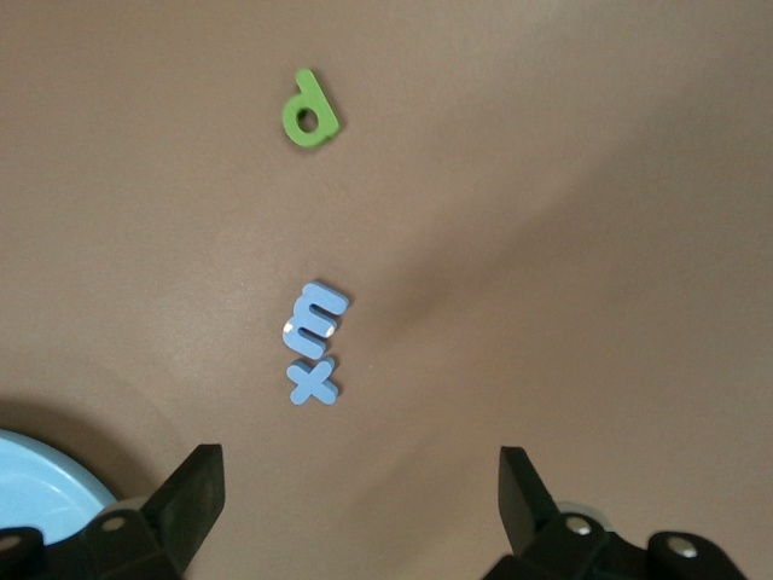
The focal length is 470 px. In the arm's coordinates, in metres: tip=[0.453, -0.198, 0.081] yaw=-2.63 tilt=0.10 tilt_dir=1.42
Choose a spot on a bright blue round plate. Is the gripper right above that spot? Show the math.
Bright blue round plate: pixel (50, 494)
Where the gripper would land: (381, 381)
Offset right in the image ≈ -0.198 m
Offset up in the image ≈ -0.069 m
Image right, in the arm's axes = (cos(yaw), sin(yaw)) = (cos(-2.63), sin(-2.63)) = (-0.872, -0.490)
Image up, in the arm's axes = (-sin(yaw), cos(yaw)) = (0.490, -0.872)
Move = offset right × image right + offset up × image up = -0.198 × (-0.872, -0.490) + (-0.069) × (0.490, -0.872) = (0.139, 0.157) m
Goal = tip + move = (0.453, -0.198) + (0.139, 0.157) = (0.592, -0.041) m
Length of the move = √(0.139² + 0.157²) = 0.210 m
Lined up (within 0.02 m)? 0.210 ≥ 0.02, so no
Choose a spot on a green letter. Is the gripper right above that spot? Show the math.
Green letter: pixel (309, 99)
Where the gripper would land: (381, 381)
Offset right in the image ≈ -0.029 m
Offset up in the image ≈ 0.144 m
Image right, in the arm's axes = (cos(yaw), sin(yaw)) = (cos(-2.63), sin(-2.63)) = (-0.872, -0.490)
Image up, in the arm's axes = (-sin(yaw), cos(yaw)) = (0.490, -0.872)
Move = offset right × image right + offset up × image up = -0.029 × (-0.872, -0.490) + 0.144 × (0.490, -0.872) = (0.096, -0.111) m
Goal = tip + move = (0.453, -0.198) + (0.096, -0.111) = (0.549, -0.309) m
Length of the move = √(0.096² + (-0.111)²) = 0.147 m
Lined up (within 0.02 m)? 0.147 ≥ 0.02, so no
